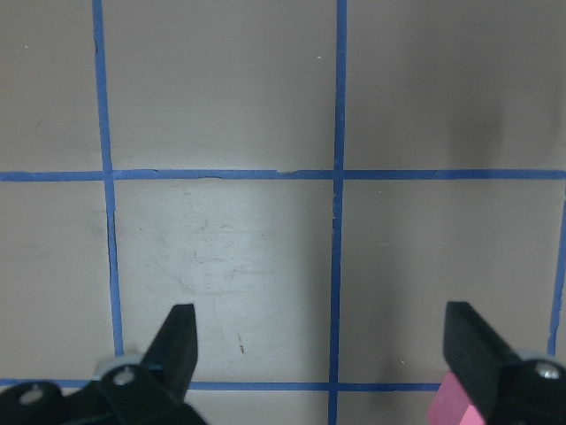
**How far away from the viewer does the point at (489,203) sit? Tell me briefly.**
Looks like 426 mm.

**How far away from the viewer does the point at (150,36) sit? Tell me briefly.**
Looks like 402 mm.

**How far away from the viewer does the point at (462,244) sit? Tell me briefly.**
Looks like 434 mm.

**How far away from the viewer does the point at (244,131) sit? Tell me briefly.**
Looks like 416 mm.

**How far away from the viewer does the point at (364,220) sit? Tell me briefly.**
Looks like 431 mm.

**How far away from the viewer does the point at (151,132) sit? Tell me briefly.**
Looks like 417 mm.

**The point at (489,203) is how far from the point at (151,132)? Tell me briefly.**
roughly 353 mm

